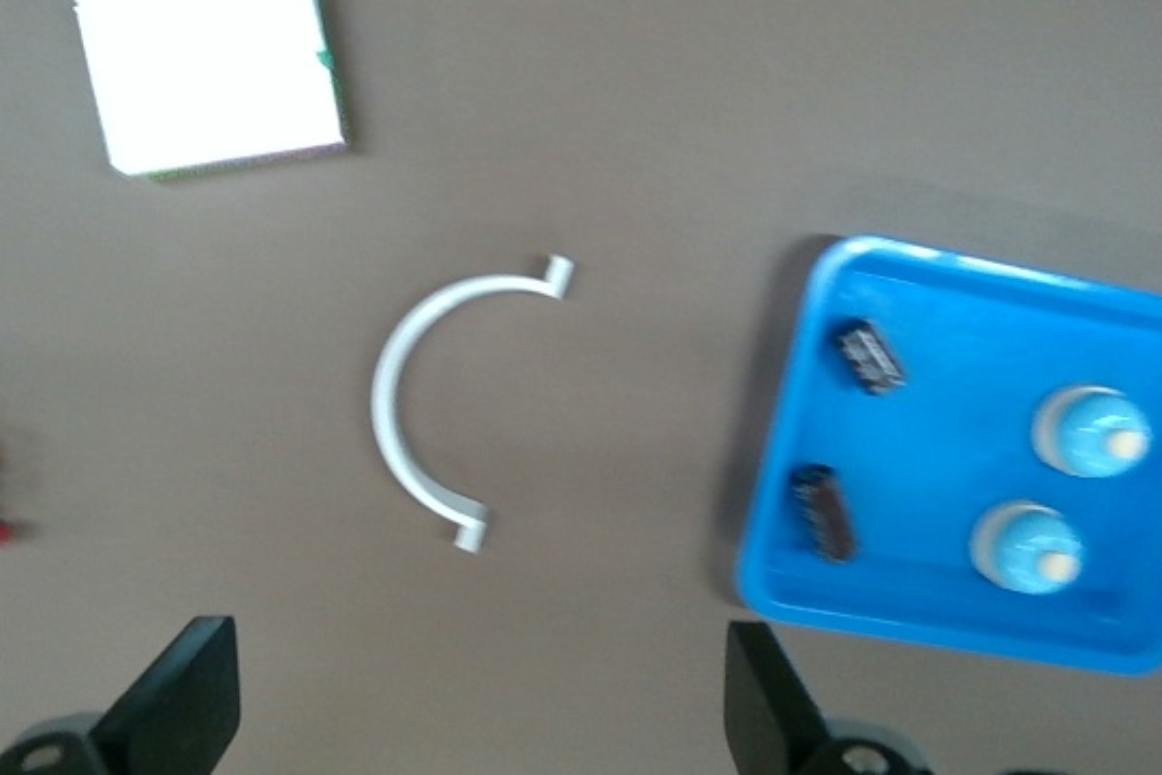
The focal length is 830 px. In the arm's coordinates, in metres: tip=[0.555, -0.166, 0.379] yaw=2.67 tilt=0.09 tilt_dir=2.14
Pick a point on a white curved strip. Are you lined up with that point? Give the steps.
White curved strip: at (456, 508)
Where the gripper would land: (472, 369)
Gap right in the picture ~ -0.012 m
Gap up in the picture ~ -0.088 m
Picture right, in the arm's axes = (cos(yaw), sin(yaw)) = (cos(2.67), sin(2.67)) = (-0.891, 0.454)
Picture up, in the arm's axes = (-sin(yaw), cos(yaw)) = (-0.454, -0.891)
Move = gap right * picture right + gap up * picture up = -0.012 * (-0.891, 0.454) + (-0.088) * (-0.454, -0.891) = (0.051, 0.073) m
Goal = tip + move = (0.555, -0.166) + (0.051, 0.073) = (0.606, -0.093) m
Length of the move = sqrt(0.051**2 + 0.073**2) = 0.089 m
Lined up (within 0.02 m)? 0.089 >= 0.02, so no
